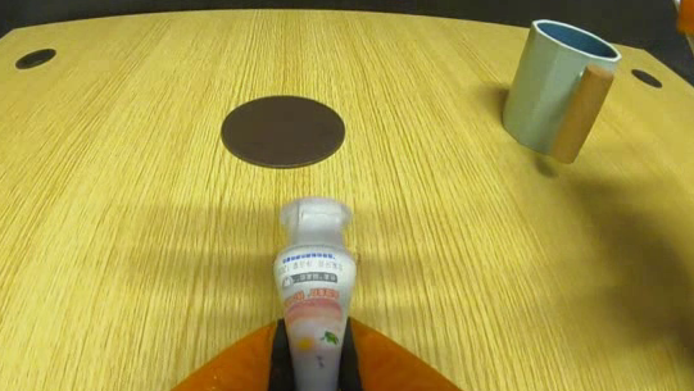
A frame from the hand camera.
What's the camera depth reading for the point at (226, 228) in cm? Tell me briefly.
Answer:
Approximately 24.7 cm.
Next: depth of the point at (75, 8) minus depth of the point at (158, 222). Report lengths in cm. Tell me briefly.
Answer:
I'd say 24.5 cm.
Say the depth of the point at (370, 92). Report lengths in cm. Tell me briefly.
Answer:
Maybe 38.4 cm.
In this image, is the point at (149, 33) over 70 cm away from the camera? Yes or no?
Answer:
no
Looking at this photo, is the point at (498, 281) or the point at (439, 90) farther from where the picture was taken? Tell me briefly.
Answer:
The point at (439, 90) is farther.
Please determine how far apart the point at (149, 33) and the point at (226, 228) are. Report lengths in cm. Tell me briefly.
Answer:
Approximately 39.0 cm.
